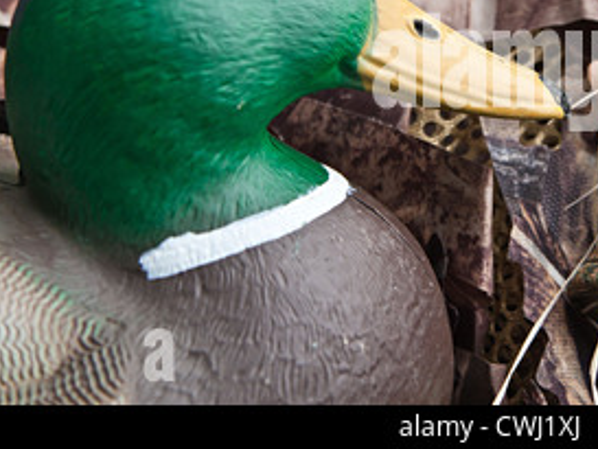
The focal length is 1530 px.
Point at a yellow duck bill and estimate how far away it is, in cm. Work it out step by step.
Location: (445, 66)
Edges: (371, 36), (564, 114)
Span in the image = √((564 − 371)² + (114 − 36)²) = 208 px
Physical span ≈ 4.8 cm
Distance = focal length × physical span / span in the image = 1530 × 4.8 / 208 = 35.3 cm
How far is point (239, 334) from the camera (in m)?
0.327
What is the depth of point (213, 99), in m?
0.330
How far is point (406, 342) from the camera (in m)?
0.341
